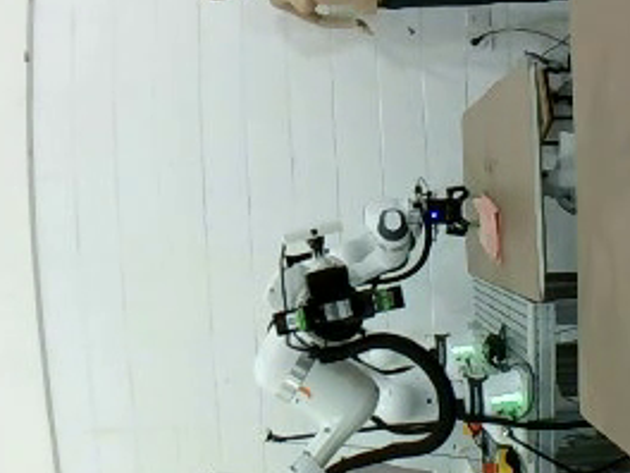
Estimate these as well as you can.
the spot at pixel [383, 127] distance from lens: 3657 mm
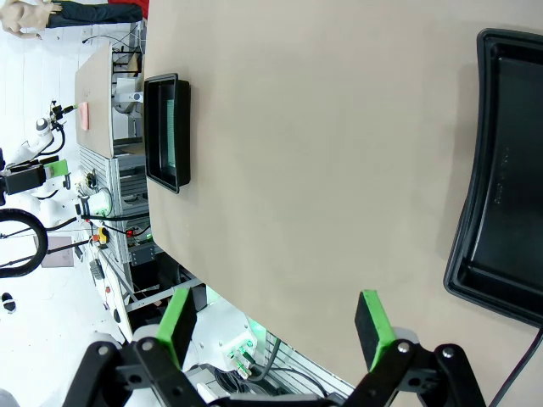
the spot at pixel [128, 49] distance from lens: 2591 mm
